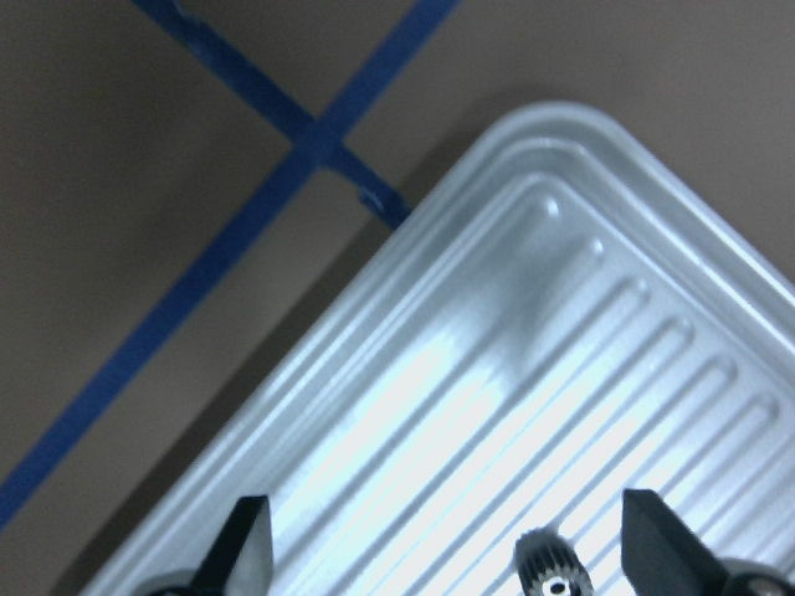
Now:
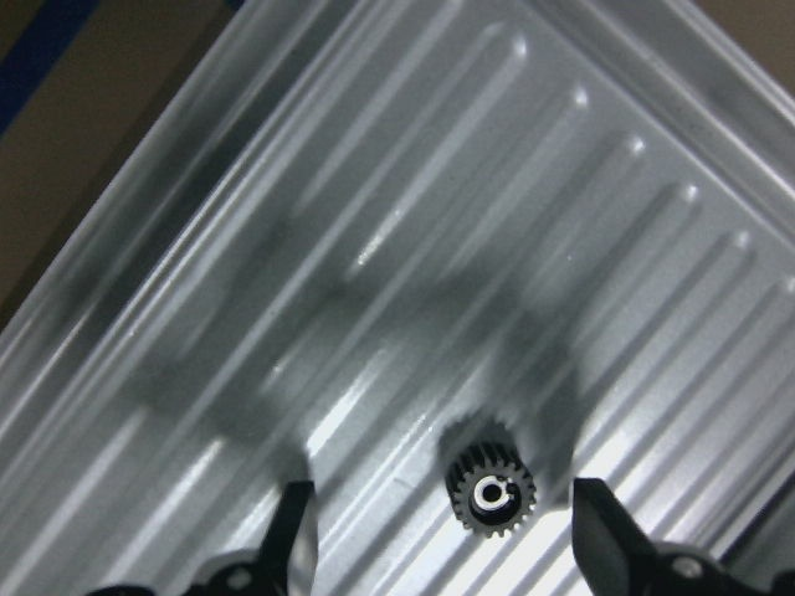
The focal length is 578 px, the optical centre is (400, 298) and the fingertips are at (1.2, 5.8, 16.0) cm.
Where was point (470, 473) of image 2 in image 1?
[542, 574]
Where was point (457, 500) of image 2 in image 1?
[531, 594]
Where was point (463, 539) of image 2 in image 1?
out of view
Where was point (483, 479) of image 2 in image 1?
[552, 579]
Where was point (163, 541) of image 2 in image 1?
out of view
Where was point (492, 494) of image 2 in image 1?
[557, 589]
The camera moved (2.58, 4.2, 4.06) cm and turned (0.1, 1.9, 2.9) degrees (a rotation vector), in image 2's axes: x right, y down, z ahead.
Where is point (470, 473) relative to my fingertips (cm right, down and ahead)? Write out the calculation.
Same point in image 1: (542, 574)
Lens distortion: small
Corrected for the turn = (542, 574) rotated by (-0.1, -1.9, -2.9) degrees = (536, 566)
Parallax in y = 566 − 473 = 93 px
Pixels from centre = 566 − 298 = 268 px
Depth = (focal length × move down − pixels from centre × move ahead) ÷ parallax = (578 × 4.2 − 268 × 4.06) ÷ 93 = (2427.6 − 1088.08) ÷ 93 = 1339.52 ÷ 93 = 14.4 cm
Right of the camera = (x − centre x) × depth ÷ focal length = (470 − 400) × 14.4 ÷ 578 = 1.7 cm
Down from the camera = (y − centre y) × depth ÷ focal length = (473 − 298) × 14.4 ÷ 578 = 4.4 cm
From the fingertips = (right, down, depth) − fingertips = (1.7, 4.4, 14.4) − (1.2, 5.8, 16.0) = (0.5, -1.4, -1.6) cm
Between the fingers? maybe
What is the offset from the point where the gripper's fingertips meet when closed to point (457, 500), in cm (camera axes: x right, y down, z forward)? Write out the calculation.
Same point in image 1: (531, 594)
Lens distortion: small
Corrected for the turn = (531, 594) rotated by (-0.1, -1.9, -2.9) degrees = (526, 587)
Parallax in y = 587 − 500 = 87 px
Pixels from centre = 587 − 298 = 289 px
Depth = (focal length × move down − pixels from centre × move ahead) ÷ parallax = (578 × 4.2 − 289 × 4.06) ÷ 87 = (2427.6 − 1173.34) ÷ 87 = 1254.26 ÷ 87 = 14.4 cm
Right of the camera = (x − centre x) × depth ÷ focal length = (457 − 400) × 14.4 ÷ 578 = 1.4 cm
Down from the camera = (y − centre y) × depth ÷ focal length = (500 − 298) × 14.4 ÷ 578 = 5.0 cm
From the fingertips = (right, down, depth) − fingertips = (1.4, 5.0, 14.4) − (1.2, 5.8, 16.0) = (0.2, -0.8, -1.6) cm
Between the fingers? yes
